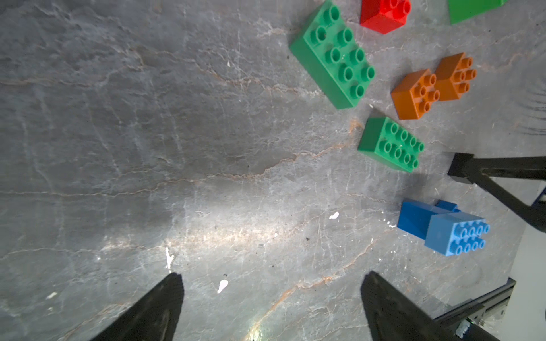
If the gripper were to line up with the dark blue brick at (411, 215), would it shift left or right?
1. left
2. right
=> 2
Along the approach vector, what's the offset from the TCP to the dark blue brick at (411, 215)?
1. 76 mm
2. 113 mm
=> 2
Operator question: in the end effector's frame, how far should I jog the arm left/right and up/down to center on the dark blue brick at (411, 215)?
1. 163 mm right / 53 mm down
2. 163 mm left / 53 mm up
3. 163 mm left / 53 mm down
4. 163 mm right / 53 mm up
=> 1
